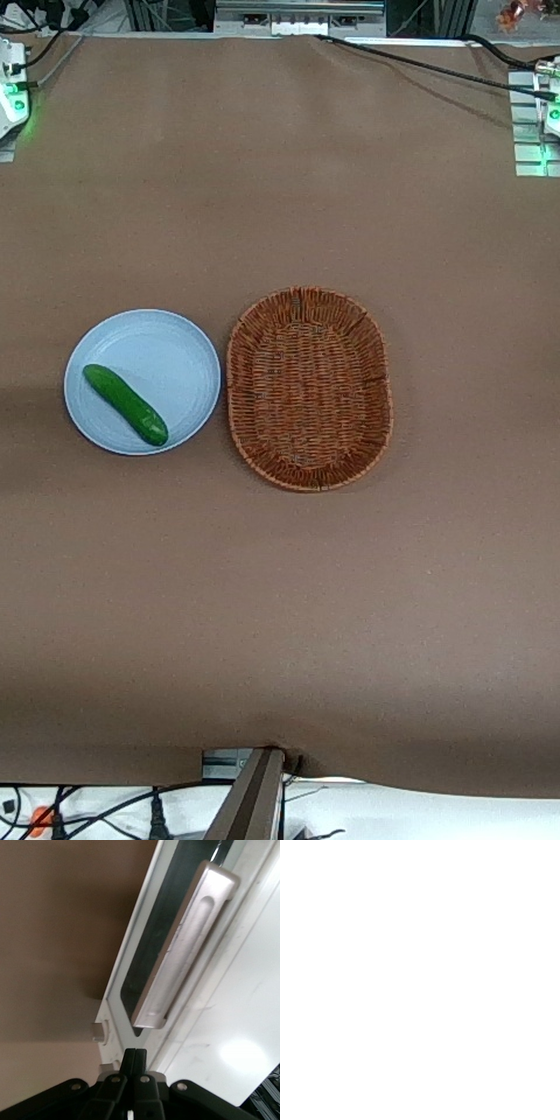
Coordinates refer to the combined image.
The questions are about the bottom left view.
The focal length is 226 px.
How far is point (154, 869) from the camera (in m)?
0.28
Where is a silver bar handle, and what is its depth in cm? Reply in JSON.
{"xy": [185, 951], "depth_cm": 15.9}
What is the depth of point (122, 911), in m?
0.32
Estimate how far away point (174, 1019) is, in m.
0.18
